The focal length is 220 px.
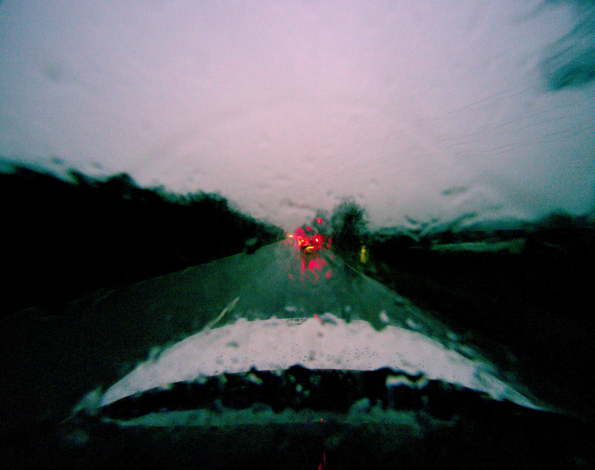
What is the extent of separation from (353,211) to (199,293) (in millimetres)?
30114

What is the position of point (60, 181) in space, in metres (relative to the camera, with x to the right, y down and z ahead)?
(-11.32, -2.43, 10.44)

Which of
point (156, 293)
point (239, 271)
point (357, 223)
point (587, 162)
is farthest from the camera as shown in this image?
point (357, 223)

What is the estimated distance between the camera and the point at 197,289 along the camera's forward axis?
6.56 m

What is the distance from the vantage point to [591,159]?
1292 centimetres

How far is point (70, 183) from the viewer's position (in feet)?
35.6

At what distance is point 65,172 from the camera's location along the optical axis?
434 inches

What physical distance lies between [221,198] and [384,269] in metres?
24.1

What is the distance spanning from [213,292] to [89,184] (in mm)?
11151

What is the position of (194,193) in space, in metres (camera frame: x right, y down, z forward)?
(-12.88, -4.77, 26.74)

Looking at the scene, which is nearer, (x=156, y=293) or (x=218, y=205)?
(x=156, y=293)

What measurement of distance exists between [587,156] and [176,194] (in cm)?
2877

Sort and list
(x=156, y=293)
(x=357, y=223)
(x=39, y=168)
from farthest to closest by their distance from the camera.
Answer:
(x=357, y=223), (x=39, y=168), (x=156, y=293)

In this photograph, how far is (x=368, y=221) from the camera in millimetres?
33573

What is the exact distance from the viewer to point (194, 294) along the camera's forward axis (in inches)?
235

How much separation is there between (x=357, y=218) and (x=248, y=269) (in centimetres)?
2584

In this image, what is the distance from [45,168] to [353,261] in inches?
589

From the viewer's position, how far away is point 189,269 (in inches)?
407

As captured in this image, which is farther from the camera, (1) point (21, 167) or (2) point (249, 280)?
(1) point (21, 167)

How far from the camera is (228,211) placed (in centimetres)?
3101

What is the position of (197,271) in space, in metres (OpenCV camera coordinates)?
(-4.58, 1.63, 9.78)

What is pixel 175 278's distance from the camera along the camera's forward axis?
27.0 ft
